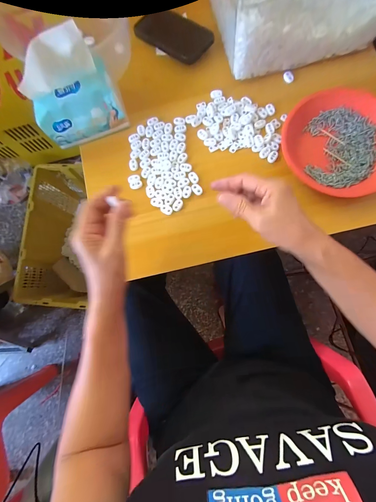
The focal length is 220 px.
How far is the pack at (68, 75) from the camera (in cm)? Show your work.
Edges: (71, 19), (71, 147)
Actual size ≈ 21.7 cm
Size in the image = 147 − 19 = 128 px
Distance = focal length × actual size / size in the image = 220 × 21.7 / 128 = 37.3 cm
